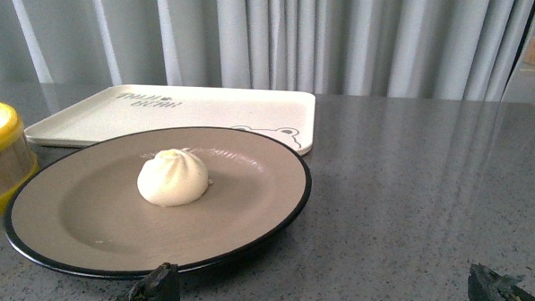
Does the bun @ <174, 176> lie left or right of the jaws?
Left.
Does the plate @ <89, 236> lie left or right of the jaws?
Left.
Forward distance along the gripper's axis, fingertips to the plate @ <89, 236>? I need it in inches.
5.2 inches.
Is the bun @ <174, 176> beyond where the jaws end up after a 9 inches advance along their pointing direction?
No.
